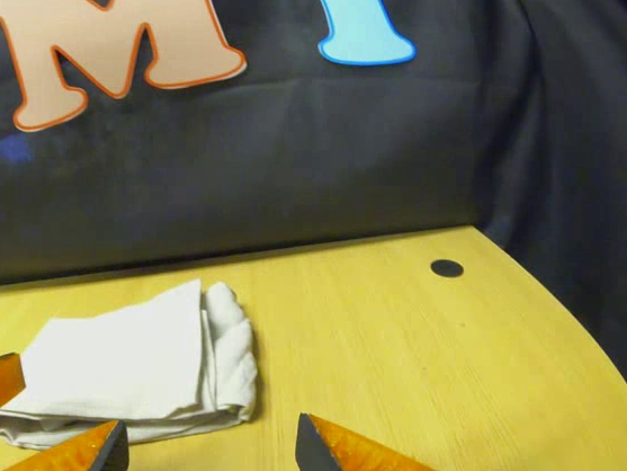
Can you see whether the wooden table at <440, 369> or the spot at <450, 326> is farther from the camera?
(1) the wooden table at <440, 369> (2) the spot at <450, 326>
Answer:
(2)
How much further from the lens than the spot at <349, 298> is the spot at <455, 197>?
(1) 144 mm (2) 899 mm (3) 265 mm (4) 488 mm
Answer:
(1)
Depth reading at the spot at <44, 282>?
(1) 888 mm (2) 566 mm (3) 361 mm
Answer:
(2)
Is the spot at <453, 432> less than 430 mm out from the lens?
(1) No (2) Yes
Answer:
(2)
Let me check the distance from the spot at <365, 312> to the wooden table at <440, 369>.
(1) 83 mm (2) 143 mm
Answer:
(2)
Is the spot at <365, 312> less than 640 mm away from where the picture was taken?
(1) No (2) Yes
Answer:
(2)
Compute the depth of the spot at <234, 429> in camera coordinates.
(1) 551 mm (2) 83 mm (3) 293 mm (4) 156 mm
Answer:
(3)
